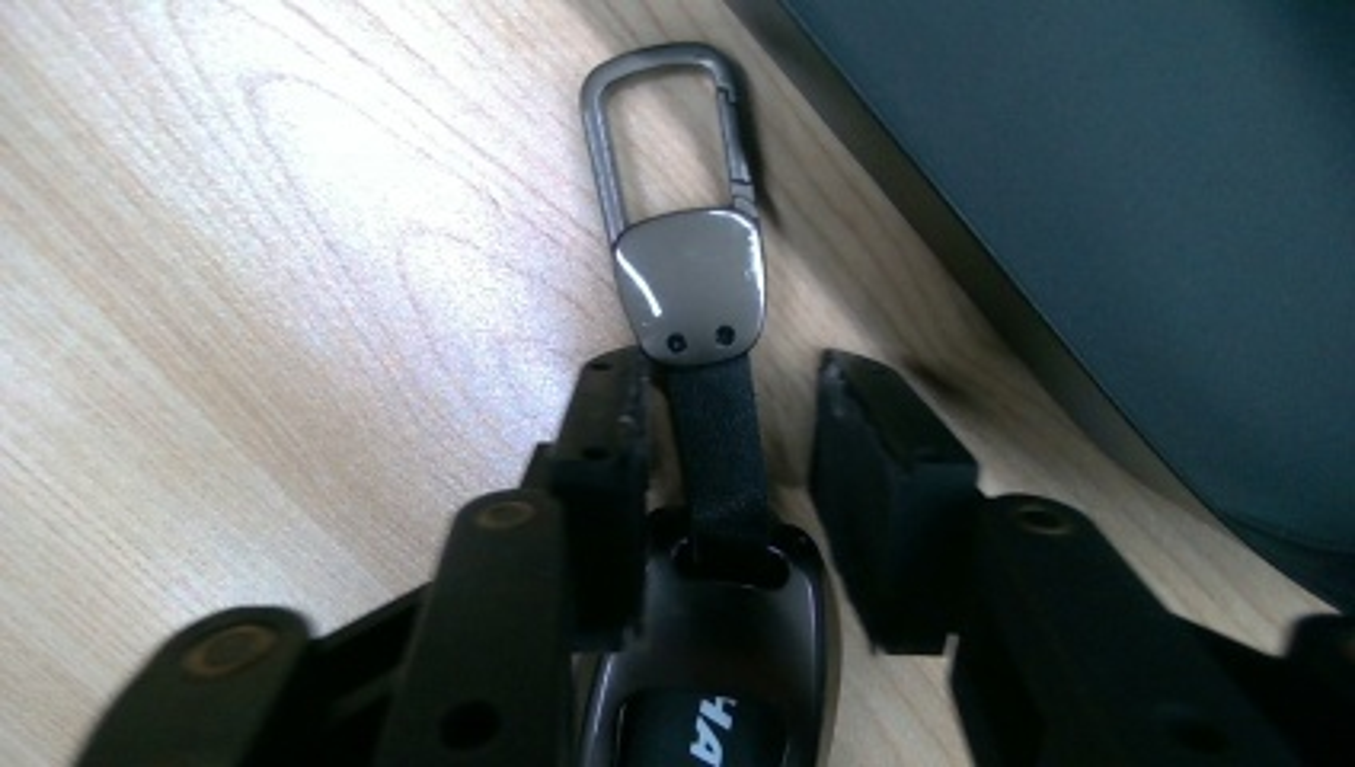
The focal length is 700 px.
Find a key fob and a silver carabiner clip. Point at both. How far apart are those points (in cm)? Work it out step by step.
Key fob: pixel (714, 695), depth ~ 8.7 cm
Silver carabiner clip: pixel (688, 250), depth ~ 8.3 cm
Gap in the image plane ~ 5.5 cm
Depth gap = 8.7 - 8.3 = 0.4 cm
Total distance = sqrt(gap in the image plane**2 + depth gap**2) = sqrt(5.5**2 + 0.4**2) = 5.5 cm
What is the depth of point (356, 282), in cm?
10.6
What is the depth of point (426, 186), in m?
0.10
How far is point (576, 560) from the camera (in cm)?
7.3
